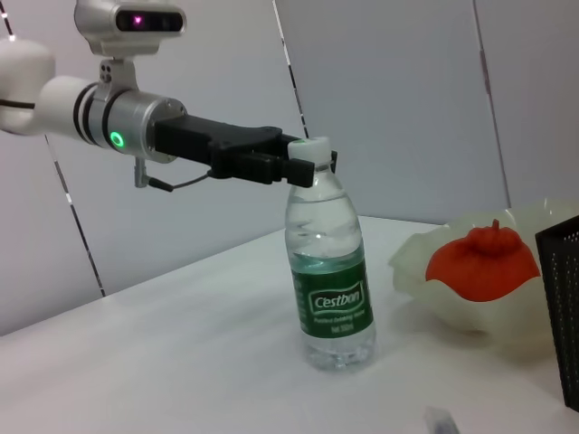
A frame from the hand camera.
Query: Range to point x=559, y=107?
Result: ~54.9 centimetres
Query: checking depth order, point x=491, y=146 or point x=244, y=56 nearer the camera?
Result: Point x=491, y=146
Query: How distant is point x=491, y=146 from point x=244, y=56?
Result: ~45.2 centimetres
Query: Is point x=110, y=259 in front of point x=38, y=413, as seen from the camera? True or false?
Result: False
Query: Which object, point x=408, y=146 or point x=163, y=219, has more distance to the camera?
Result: Point x=163, y=219
